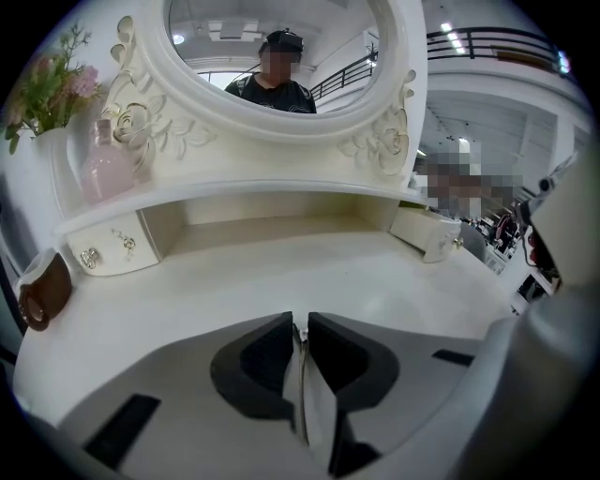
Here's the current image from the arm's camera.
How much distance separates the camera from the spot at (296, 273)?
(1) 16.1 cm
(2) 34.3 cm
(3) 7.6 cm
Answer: (1)
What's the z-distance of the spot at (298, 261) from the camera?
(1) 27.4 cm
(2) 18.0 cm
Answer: (2)
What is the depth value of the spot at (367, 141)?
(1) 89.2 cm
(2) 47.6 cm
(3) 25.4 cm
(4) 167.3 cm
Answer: (3)
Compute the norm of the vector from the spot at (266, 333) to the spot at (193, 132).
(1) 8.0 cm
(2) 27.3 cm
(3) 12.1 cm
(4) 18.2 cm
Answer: (2)
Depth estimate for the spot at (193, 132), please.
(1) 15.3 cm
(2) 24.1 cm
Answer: (1)
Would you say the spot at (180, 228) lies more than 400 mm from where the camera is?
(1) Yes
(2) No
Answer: (2)
